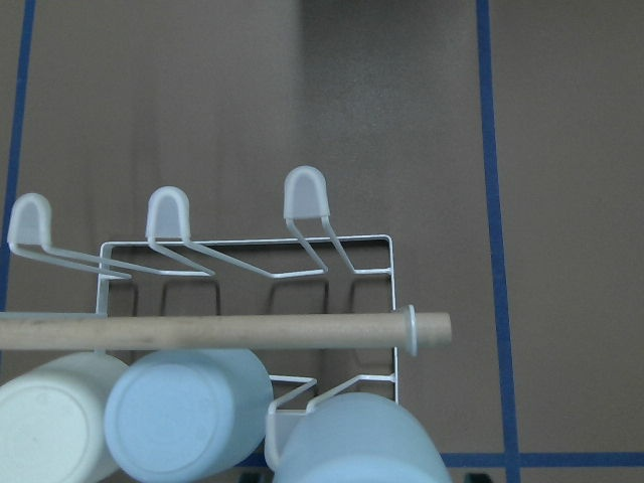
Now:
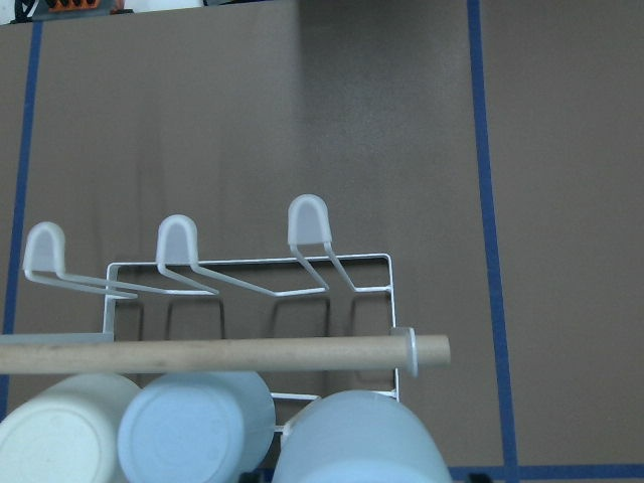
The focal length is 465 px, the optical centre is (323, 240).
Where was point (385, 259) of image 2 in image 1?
[386, 240]
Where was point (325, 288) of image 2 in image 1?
[324, 270]
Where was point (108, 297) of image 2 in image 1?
[101, 277]
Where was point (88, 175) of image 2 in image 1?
[81, 152]
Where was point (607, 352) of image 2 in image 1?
[612, 339]
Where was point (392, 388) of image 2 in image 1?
[391, 373]
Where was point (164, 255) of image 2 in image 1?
[154, 227]
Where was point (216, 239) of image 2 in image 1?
[212, 220]
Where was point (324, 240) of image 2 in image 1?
[322, 214]
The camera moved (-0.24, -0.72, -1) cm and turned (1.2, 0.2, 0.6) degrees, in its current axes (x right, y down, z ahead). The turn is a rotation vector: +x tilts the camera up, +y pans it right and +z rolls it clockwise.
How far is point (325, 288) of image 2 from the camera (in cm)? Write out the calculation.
Match in image 1: (324, 270)
Lens distortion: small
Without the rotation = (324, 270) rotated by (-1.2, -0.2, -0.6) degrees = (323, 280)
Disparity in y = 280 − 288 = -8 px, too small to triangulate
Estimated depth ≈ 35.4 cm
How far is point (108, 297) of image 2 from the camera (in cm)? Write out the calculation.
Match in image 1: (101, 277)
Lens distortion: small
Without the rotation = (101, 277) rotated by (-1.2, -0.2, -0.6) degrees = (99, 289)
Disparity in x = 99 − 108 = -9 px, too small to triangulate
Estimated depth ≈ 37.9 cm
